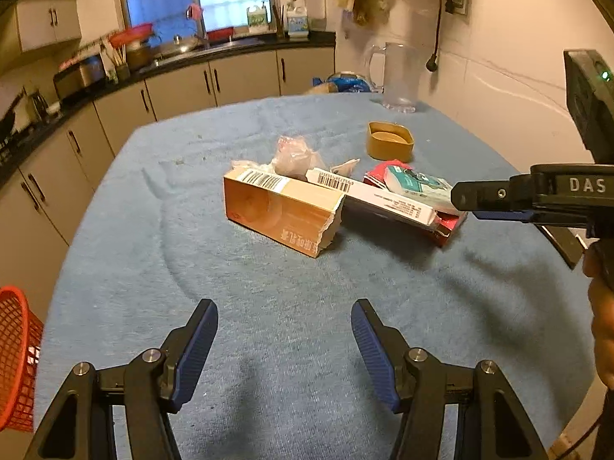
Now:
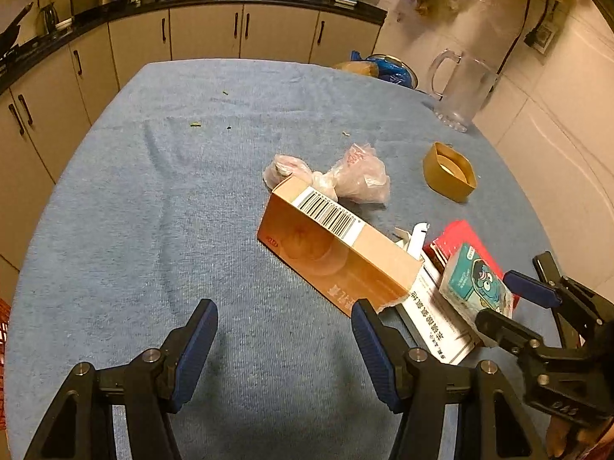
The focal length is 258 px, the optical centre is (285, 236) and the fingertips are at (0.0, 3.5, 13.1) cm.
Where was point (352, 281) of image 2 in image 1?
[292, 220]
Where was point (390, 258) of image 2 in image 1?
[314, 194]
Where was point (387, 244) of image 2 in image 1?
[310, 187]
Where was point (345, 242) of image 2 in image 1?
[275, 191]
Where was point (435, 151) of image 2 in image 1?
[370, 129]
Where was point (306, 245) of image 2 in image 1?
[255, 207]
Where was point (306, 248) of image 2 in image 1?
[256, 209]
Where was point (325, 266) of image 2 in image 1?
[272, 217]
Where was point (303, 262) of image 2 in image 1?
[258, 221]
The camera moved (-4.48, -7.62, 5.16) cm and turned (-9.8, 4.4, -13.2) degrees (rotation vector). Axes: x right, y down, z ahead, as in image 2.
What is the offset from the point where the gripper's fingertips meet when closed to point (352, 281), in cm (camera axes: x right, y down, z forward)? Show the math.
Match in image 1: (292, 220)
Lens distortion: small
Without the rotation = (292, 220) rotated by (9.8, -4.4, 13.2) degrees = (281, 175)
Disparity in y = 175 - 281 = -106 px
Pixels from centre = 175 - 236 = -61 px
Depth = (focal length · move down - pixels from centre · move ahead) / disparity = (258 · (-7.62) - (-61) · 5.16) / (-106) = (-1965.96 - (-314.76)) / (-106) = -1651.2 / (-106) = 15.6 cm
Right of the camera = (x - centre x) · depth / focal length = (352 - 285) · 15.6 / 258 = 4.1 cm
Down from the camera = (y - centre y) · depth / focal length = (281 - 236) · 15.6 / 258 = 2.7 cm
From the fingertips = (right, down, depth) - fingertips = (4.1, 2.7, 15.6) - (0.0, 3.5, 13.1) = (4.1, -0.8, 2.5) cm
Is that point where the fingertips would close? no
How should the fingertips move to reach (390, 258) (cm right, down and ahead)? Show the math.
Match in image 1: (314, 194)
Lens distortion: small
Without the rotation = (314, 194) rotated by (9.8, -4.4, 13.2) degrees = (309, 154)
Disparity in y = 154 - 258 = -104 px
Pixels from centre = 154 - 236 = -82 px
Depth = (focal length · move down - pixels from centre · move ahead) / disparity = (258 · (-7.62) - (-82) · 5.16) / (-104) = (-1965.96 - (-423.12)) / (-104) = -1542.84 / (-104) = 14.8 cm
Right of the camera ≈ 6.4 cm
Down from the camera ≈ 1.3 cm
From the fingertips = (right, down, depth) - fingertips = (6.4, 1.3, 14.8) - (0.0, 3.5, 13.1) = (6.4, -2.2, 1.7) cm
Is that point where the fingertips would close? no
